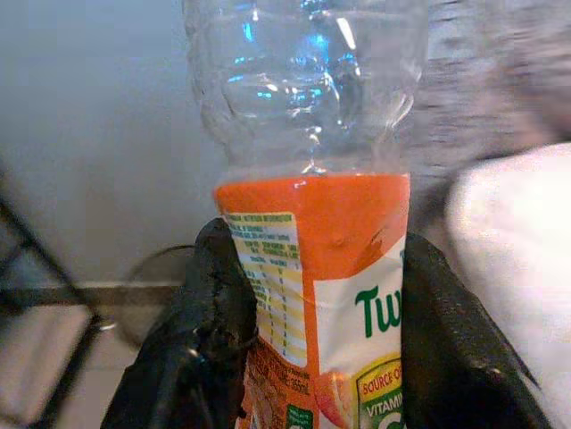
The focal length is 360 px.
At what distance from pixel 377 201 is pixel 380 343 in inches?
1.04

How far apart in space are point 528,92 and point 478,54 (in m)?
0.08

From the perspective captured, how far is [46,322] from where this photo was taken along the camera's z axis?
0.89 m

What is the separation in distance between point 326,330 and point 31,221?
964mm

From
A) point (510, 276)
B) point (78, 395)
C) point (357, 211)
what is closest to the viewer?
point (357, 211)

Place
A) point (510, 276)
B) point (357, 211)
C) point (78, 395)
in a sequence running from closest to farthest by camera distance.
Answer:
point (357, 211)
point (510, 276)
point (78, 395)

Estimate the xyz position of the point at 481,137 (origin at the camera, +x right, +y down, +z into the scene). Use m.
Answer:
(0.187, -0.070, 0.345)

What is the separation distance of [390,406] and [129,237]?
0.85m

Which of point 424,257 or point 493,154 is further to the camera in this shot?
point 493,154

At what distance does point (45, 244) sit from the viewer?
2.835ft

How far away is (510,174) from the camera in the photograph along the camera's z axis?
0.36 meters

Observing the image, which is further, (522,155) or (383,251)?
(522,155)

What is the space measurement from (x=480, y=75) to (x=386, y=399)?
324 mm

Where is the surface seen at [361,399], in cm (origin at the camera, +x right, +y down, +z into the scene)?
(1.4, 3.4, 6.4)

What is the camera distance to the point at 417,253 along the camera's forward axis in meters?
0.07

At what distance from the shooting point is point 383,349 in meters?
0.07

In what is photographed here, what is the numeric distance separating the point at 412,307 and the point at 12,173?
93.5cm

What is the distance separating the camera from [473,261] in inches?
13.50

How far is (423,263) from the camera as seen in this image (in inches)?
2.79

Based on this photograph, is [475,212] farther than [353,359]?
Yes

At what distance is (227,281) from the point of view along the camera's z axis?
0.225 ft

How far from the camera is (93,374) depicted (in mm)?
843

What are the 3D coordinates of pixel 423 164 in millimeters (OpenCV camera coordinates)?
(134, -44, 351)
